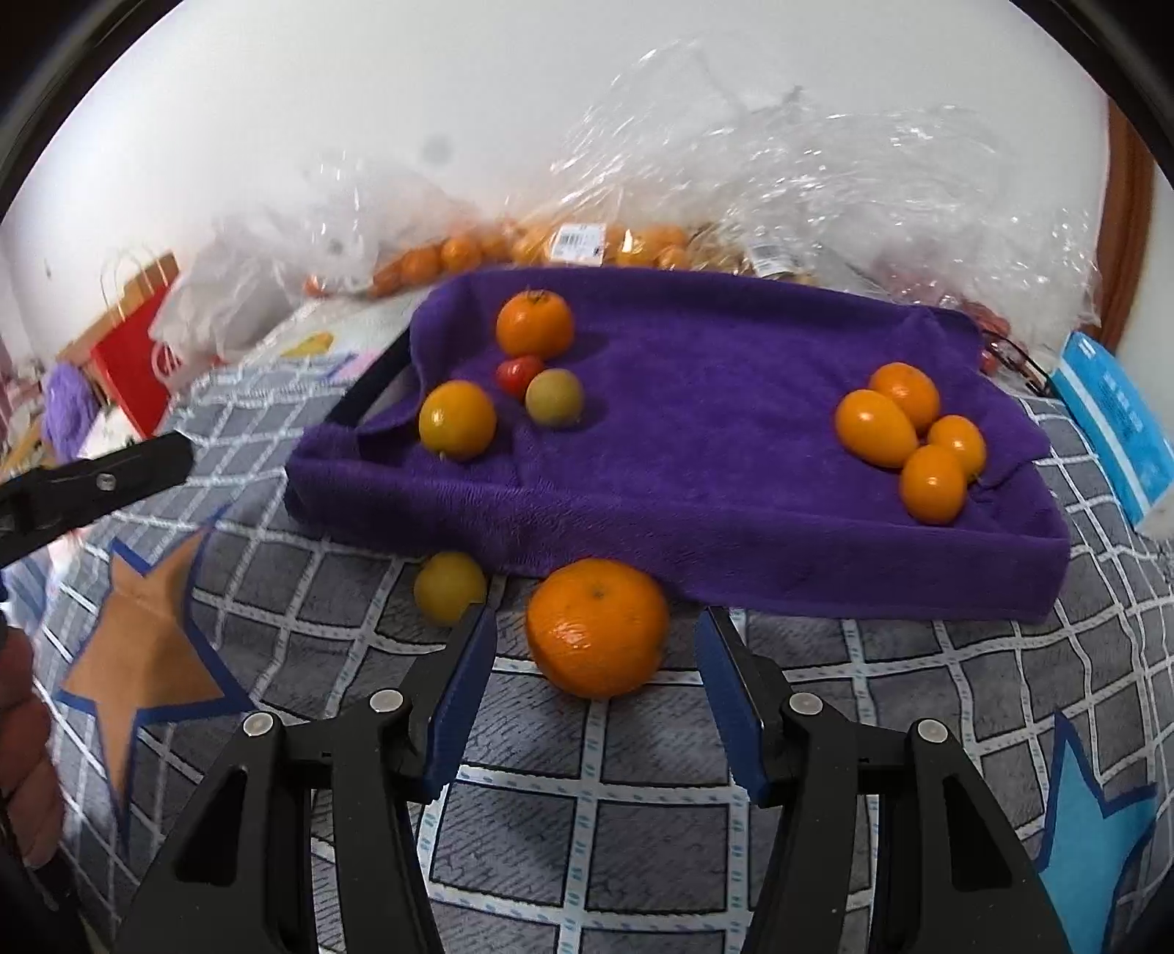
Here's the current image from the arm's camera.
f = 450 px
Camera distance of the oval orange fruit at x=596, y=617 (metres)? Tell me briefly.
Maybe 0.113 metres.
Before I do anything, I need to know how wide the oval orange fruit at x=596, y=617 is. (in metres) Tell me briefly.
About 0.038 metres, judging by the image.
